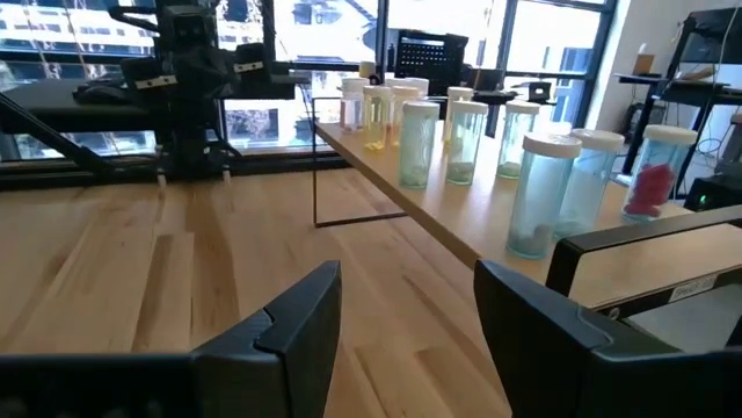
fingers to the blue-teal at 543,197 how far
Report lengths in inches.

4.7 inches

